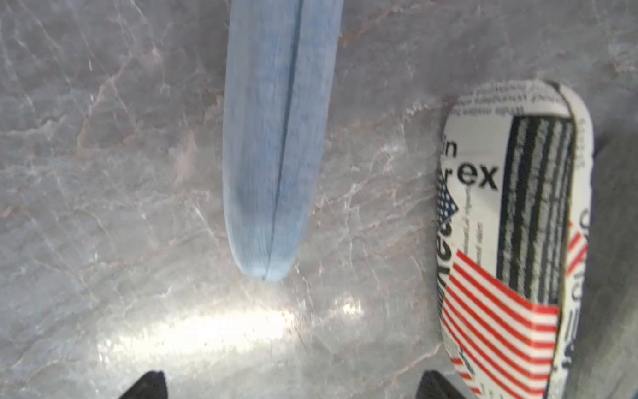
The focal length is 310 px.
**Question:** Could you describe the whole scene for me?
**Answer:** A long, pale blue object with a seam down its middle comes in from the top edge, and a rounded case-like item with a printed design lies to the right. Both rest on a shiny grey veined surface that reflects a bright light near the bottom. Two dark tips, probably the gripper's, poke in at the bottom edge.

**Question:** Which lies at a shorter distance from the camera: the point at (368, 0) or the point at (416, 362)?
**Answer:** Pretty sure it's the point at (368, 0).

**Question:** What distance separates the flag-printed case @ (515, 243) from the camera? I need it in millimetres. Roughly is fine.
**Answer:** Looks like 145 millimeters.

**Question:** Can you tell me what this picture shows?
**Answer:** It shows a long light-blue object and a case-like item printed with text and stripes, both lying on a grey surface.

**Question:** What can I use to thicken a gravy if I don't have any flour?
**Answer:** Cornstarch mixed with cold water

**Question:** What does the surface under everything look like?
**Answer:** It is a grey, marble-like surface with thin, pale and brownish veins.

